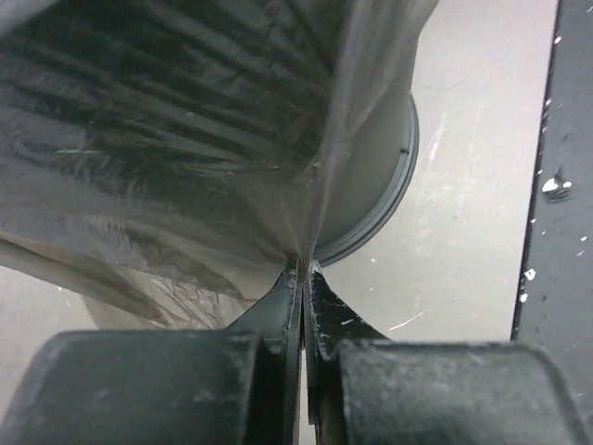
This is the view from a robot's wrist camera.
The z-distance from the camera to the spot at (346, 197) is 9.1 in.
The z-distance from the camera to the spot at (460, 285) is 10.3 in.
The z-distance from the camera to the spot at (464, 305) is 10.1 in.
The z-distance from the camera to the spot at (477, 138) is 11.0 in.
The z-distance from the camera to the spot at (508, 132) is 10.8 in.
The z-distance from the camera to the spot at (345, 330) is 3.2 in.
